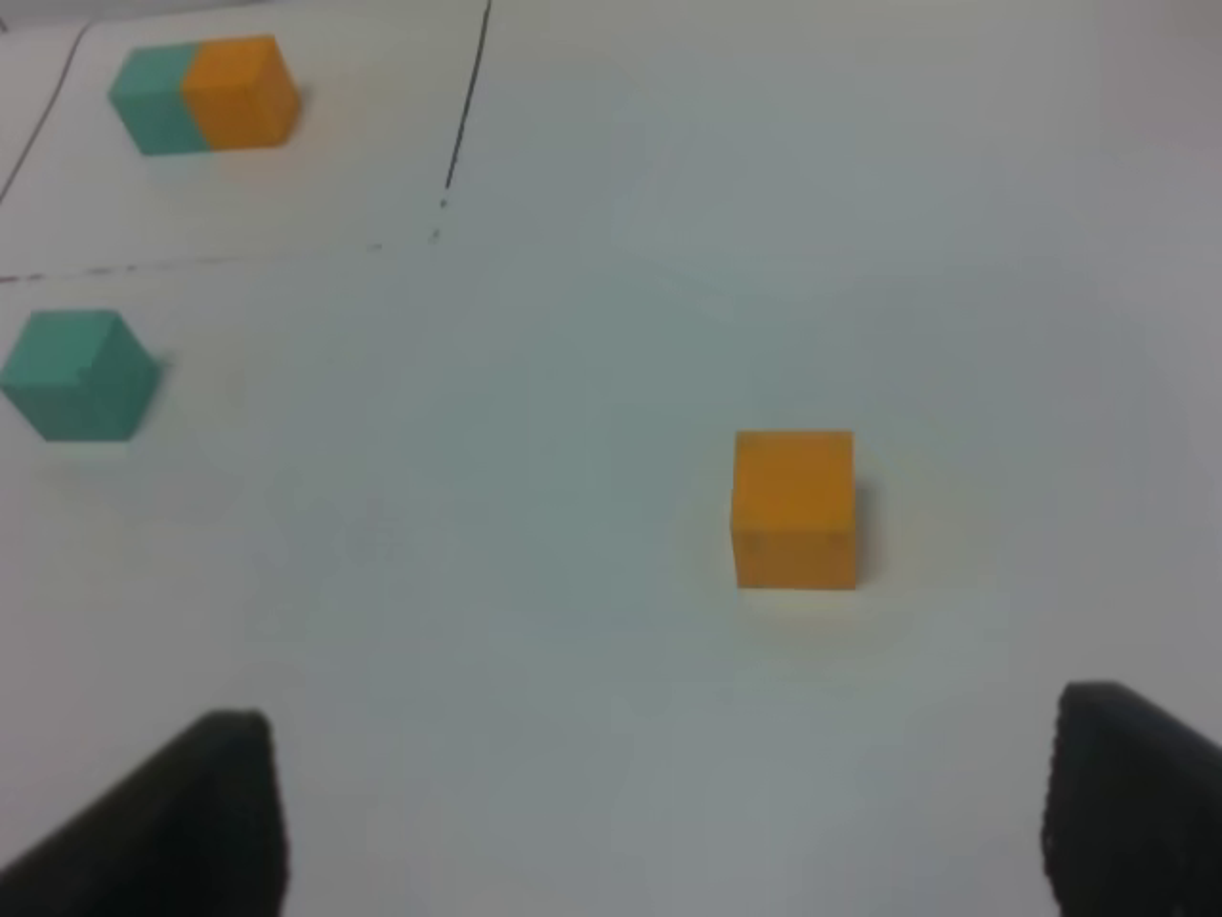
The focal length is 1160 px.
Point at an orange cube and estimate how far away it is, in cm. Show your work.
Position in the image: (797, 505)
Opposite edges: (795, 432), (795, 589)
Apparent size = 589 - 432 = 157 px
Physical size ≈ 5.3 cm
Depth = focal length * physical size / apparent size = 1160 * 5.3 / 157 = 39.2 cm
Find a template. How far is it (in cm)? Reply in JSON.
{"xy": [201, 98], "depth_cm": 58.6}
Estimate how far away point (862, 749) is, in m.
0.360
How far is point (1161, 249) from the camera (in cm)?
47.4
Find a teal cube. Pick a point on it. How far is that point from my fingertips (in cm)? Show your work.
Where the fingertips would meet: at (639, 749), depth ≈ 12.0 cm
Teal cube: at (77, 375), depth ≈ 46.6 cm
Forward = object depth - fingertip depth = 46.6 - 12.0 = 34.6 cm
Right of the fingertips ≈ -21.6 cm
Down from the fingertips ≈ -6.4 cm
Total distance = sqrt(forward^2 + right^2 + down^2) = sqrt(34.6^2 + (-21.6)^2 + (-6.4)^2) = 41.3 cm
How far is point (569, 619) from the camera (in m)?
0.403
